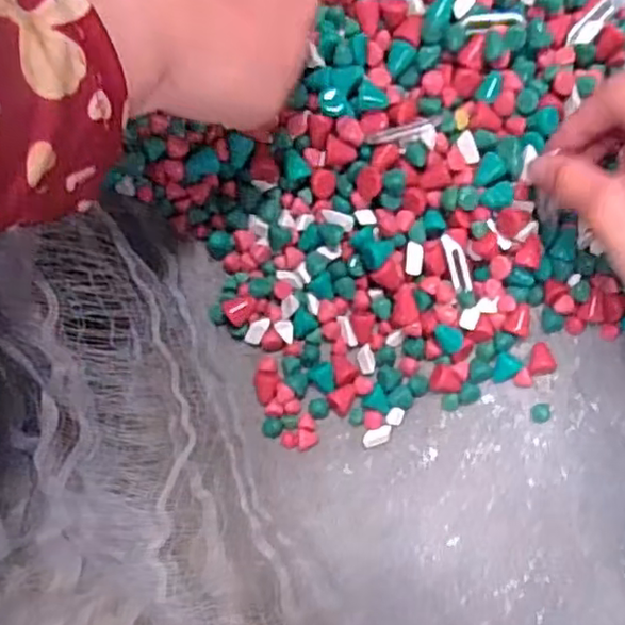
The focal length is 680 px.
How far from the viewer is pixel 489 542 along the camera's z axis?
0.344 m

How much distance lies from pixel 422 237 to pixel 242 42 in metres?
0.125

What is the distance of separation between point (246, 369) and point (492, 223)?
0.494 feet

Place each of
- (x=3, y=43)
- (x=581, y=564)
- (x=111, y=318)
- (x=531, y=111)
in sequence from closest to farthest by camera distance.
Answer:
(x=3, y=43), (x=111, y=318), (x=581, y=564), (x=531, y=111)

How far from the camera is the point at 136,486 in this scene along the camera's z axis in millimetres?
288

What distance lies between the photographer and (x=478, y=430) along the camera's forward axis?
0.361 metres

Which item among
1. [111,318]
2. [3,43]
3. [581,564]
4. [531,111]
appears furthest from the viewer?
[531,111]

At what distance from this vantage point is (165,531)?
0.928 ft

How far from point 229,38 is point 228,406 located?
166 mm

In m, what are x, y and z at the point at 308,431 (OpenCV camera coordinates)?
(-0.001, 0.067, 0.366)

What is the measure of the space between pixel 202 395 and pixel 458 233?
0.155 m

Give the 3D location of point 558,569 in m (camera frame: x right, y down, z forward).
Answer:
(0.130, 0.135, 0.329)

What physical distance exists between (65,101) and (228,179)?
0.482ft

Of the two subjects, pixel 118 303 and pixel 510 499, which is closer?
pixel 118 303

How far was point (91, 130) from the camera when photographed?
0.253 metres

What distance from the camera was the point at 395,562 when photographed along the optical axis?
0.350 metres

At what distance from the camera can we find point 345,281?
37.5 centimetres

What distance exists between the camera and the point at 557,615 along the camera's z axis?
1.053ft

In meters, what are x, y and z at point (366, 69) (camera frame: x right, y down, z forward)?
(0.030, -0.118, 0.381)

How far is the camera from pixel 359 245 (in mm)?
366

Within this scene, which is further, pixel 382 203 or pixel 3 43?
pixel 382 203

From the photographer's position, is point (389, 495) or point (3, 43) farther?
point (389, 495)

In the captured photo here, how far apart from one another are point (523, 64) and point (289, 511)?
0.260 m
